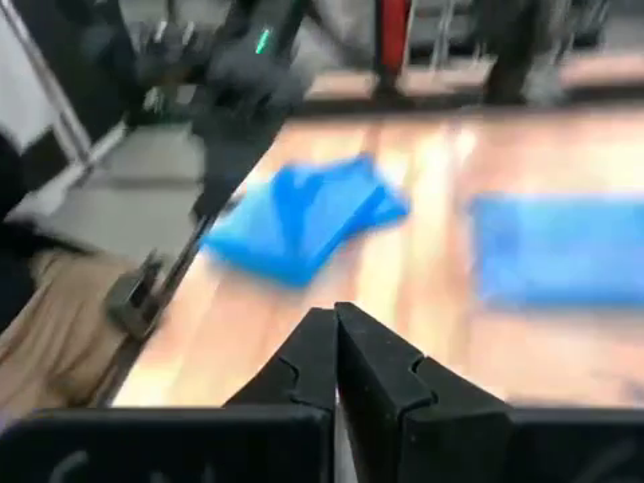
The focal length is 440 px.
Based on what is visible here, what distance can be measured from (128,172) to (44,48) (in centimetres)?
82.5

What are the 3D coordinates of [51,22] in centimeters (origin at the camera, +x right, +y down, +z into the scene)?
(-154.0, -125.0, 237.2)

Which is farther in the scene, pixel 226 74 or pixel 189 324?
pixel 189 324

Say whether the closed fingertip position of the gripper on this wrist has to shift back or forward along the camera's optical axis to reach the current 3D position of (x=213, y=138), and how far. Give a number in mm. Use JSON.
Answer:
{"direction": "forward", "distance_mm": 213}

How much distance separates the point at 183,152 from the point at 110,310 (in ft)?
7.58

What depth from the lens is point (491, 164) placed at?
545mm

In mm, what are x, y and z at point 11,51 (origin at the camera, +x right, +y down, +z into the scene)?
(-1618, -990, 2154)

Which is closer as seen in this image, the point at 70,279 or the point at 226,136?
the point at 226,136

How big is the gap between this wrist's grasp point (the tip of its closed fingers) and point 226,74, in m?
0.25

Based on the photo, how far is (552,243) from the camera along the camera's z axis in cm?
41.1

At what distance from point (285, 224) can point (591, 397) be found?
30.1cm

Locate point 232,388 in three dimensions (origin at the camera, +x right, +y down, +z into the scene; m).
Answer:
(-0.072, 0.119, 0.348)

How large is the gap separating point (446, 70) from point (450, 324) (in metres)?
0.52

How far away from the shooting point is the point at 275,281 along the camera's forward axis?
1.424 ft

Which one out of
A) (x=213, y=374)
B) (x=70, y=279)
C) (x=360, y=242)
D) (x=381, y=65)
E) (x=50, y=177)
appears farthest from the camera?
(x=50, y=177)

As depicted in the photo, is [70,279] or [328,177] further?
[70,279]

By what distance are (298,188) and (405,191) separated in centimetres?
12.7

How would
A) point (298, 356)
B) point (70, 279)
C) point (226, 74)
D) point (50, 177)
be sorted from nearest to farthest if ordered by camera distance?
point (298, 356), point (226, 74), point (70, 279), point (50, 177)

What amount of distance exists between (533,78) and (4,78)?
2.50 meters

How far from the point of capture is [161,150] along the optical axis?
8.430 ft

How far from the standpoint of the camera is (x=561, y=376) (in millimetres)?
328

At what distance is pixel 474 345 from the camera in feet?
1.17

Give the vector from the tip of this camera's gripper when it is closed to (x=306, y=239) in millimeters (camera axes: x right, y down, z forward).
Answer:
(-19, -21, 337)

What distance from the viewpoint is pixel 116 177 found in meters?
2.40

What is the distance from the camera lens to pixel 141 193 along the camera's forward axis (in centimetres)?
222.3

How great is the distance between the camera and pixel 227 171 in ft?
1.07

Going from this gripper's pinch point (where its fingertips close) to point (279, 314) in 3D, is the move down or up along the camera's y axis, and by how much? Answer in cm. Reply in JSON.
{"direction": "down", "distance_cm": 4.8}
